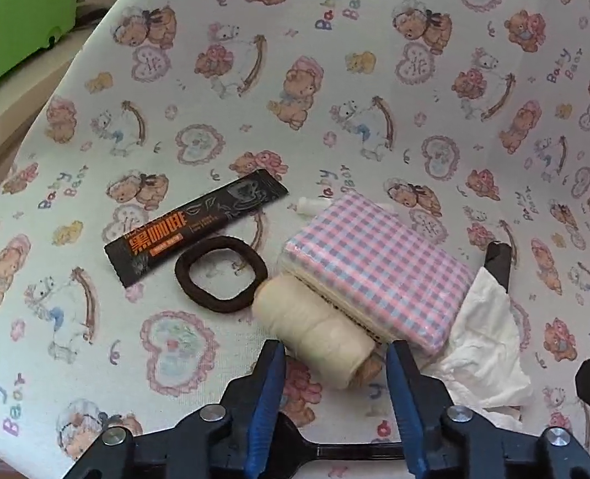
Question: Determine whether the bear-print chair seat at 392,59 is positioned farther from the camera than the checked tissue pack at 376,269.
Answer: Yes.

Question: Work out whether the black coffee sachet at 197,227 or the crumpled white tissue at 483,351 is the more distant one.
Answer: It would be the black coffee sachet.

Question: How far does the camera sit from pixel 390,317, in centimetres?
Answer: Its depth is about 11.4 cm.

Question: Calculate the distance from the black coffee sachet at 197,227 to the black plastic spoon at 332,451. In centimetres, please.
Answer: It comes to 11.3 cm.

Question: I want to know how far the black plastic spoon at 332,451 is from the camera. In centimetres, please.
Answer: Around 10.1 cm.

